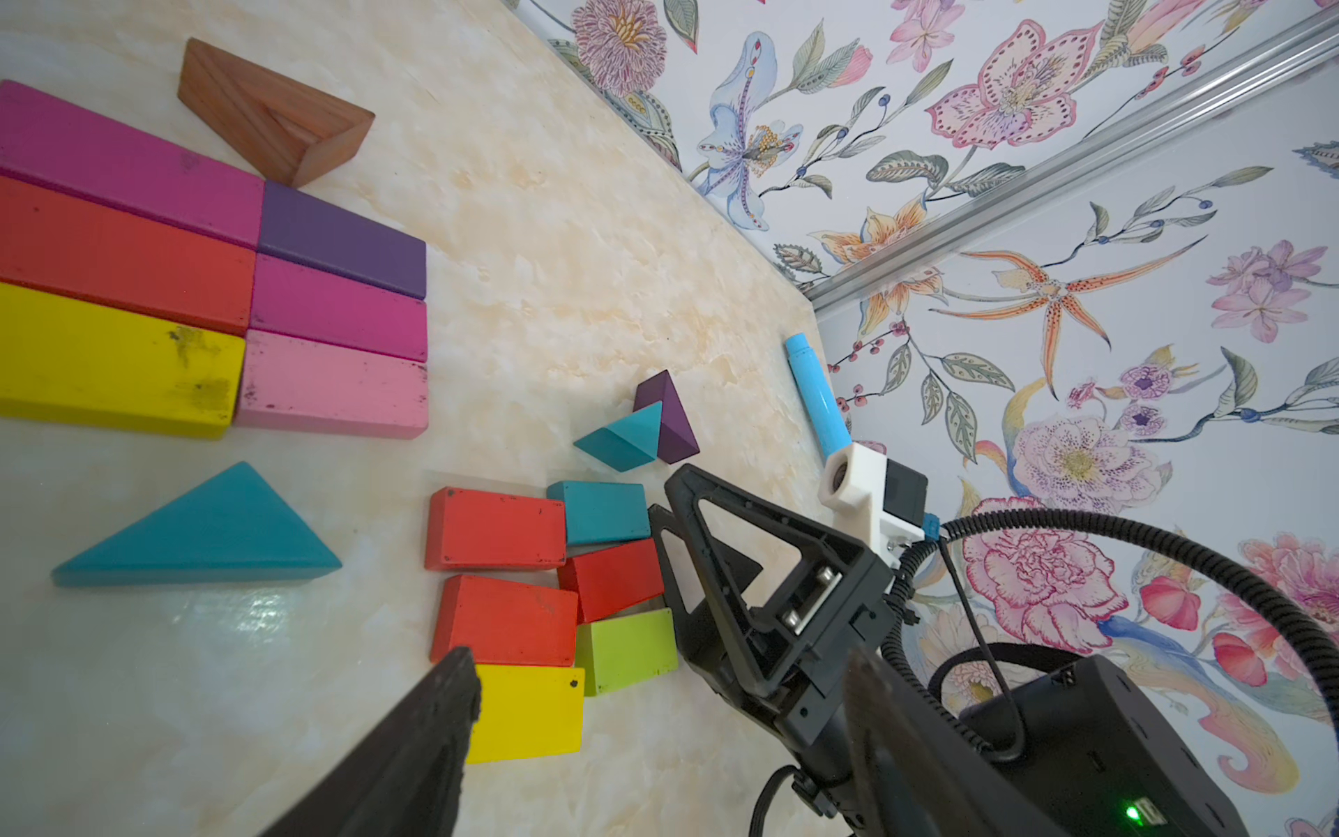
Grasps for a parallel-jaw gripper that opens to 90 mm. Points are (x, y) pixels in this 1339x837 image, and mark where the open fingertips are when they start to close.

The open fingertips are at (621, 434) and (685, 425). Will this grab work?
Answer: No

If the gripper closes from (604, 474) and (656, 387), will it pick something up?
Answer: Yes

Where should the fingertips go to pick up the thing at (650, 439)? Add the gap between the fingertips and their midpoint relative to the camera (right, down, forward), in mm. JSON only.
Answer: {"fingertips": [[609, 395], [648, 474]], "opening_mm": 54, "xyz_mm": [-22, 16, 298]}

